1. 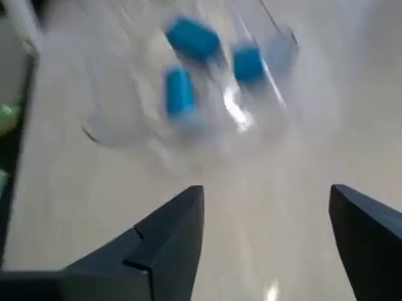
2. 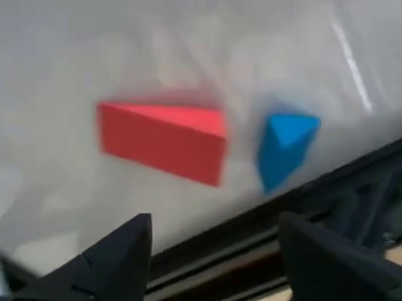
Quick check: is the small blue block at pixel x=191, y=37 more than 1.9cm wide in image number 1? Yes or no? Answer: Yes
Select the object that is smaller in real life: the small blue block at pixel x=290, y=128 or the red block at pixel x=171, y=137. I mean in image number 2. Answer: The small blue block
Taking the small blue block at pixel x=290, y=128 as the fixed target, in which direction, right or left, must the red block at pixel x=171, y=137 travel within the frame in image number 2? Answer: Right
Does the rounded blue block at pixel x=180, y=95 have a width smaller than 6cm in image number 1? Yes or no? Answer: Yes
